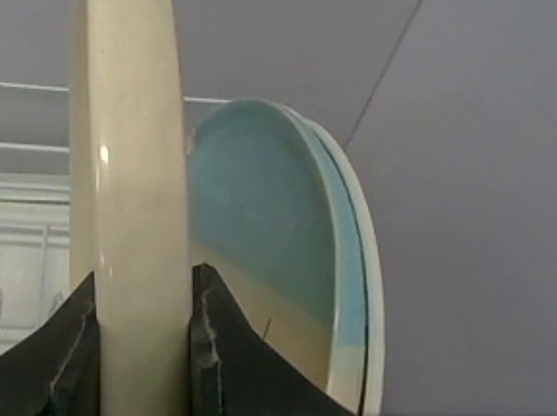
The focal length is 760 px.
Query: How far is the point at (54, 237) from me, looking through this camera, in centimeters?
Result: 43.3 centimeters
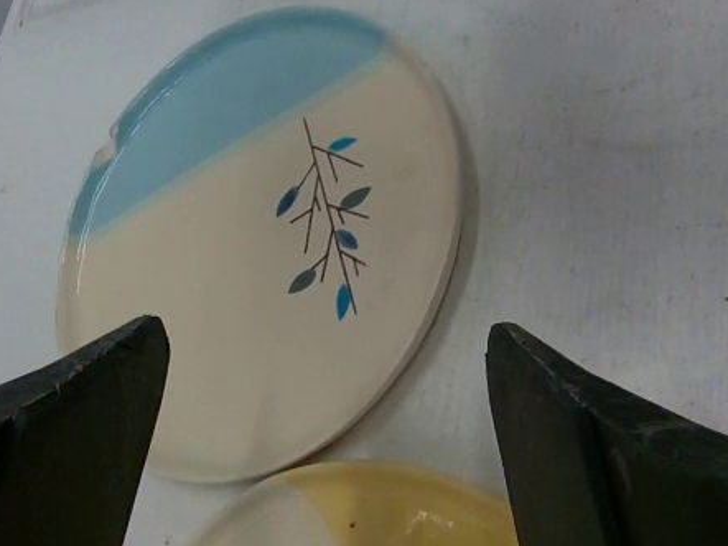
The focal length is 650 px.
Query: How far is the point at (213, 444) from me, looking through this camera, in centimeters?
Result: 25.9 centimeters
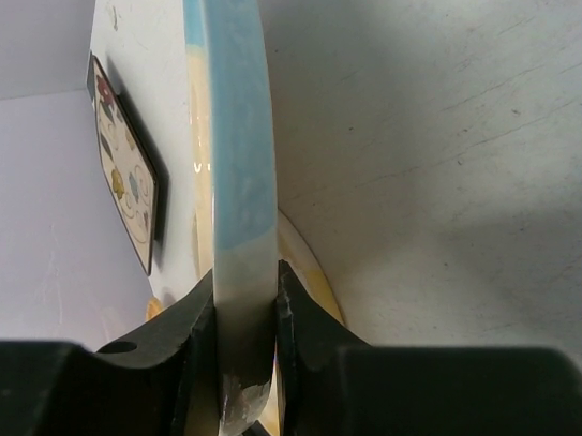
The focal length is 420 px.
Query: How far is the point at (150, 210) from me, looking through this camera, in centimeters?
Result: 48.2 centimeters
